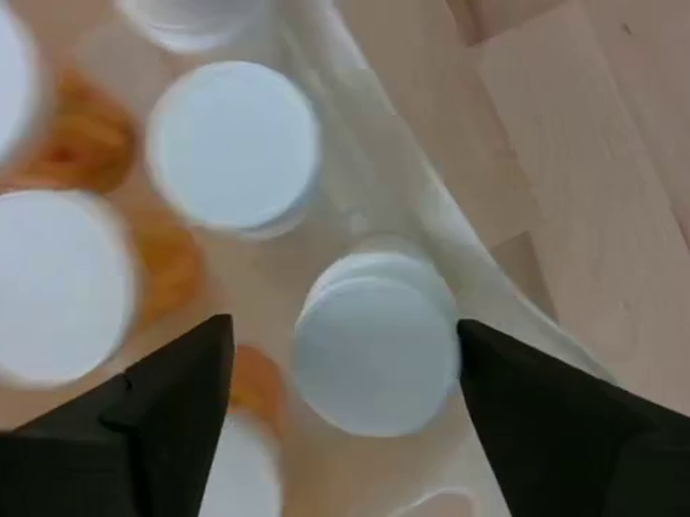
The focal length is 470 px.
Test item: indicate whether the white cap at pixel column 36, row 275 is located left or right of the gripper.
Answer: Left, that's it.
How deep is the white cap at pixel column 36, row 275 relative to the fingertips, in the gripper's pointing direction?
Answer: It's 5 millimeters.
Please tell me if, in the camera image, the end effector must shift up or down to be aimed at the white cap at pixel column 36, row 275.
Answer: Go up to aim at the white cap at pixel column 36, row 275.
